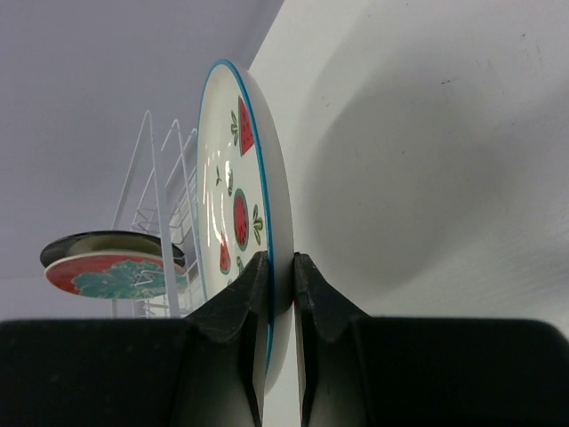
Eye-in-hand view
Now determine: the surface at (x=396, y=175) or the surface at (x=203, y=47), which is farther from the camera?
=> the surface at (x=203, y=47)
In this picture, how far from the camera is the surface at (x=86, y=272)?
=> approximately 0.544 m
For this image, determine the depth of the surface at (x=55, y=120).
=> approximately 0.499 m
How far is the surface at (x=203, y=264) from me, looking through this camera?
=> approximately 0.285 m
